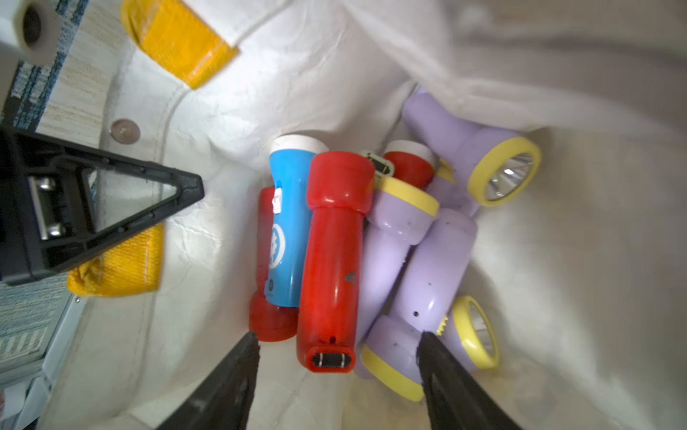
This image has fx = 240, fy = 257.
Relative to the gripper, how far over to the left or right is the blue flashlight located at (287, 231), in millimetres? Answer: left: 38 mm
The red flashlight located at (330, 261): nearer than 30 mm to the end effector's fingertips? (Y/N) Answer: N
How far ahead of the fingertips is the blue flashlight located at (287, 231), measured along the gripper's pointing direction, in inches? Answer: 3.3 in
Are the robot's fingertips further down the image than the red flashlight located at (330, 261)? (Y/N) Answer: Y
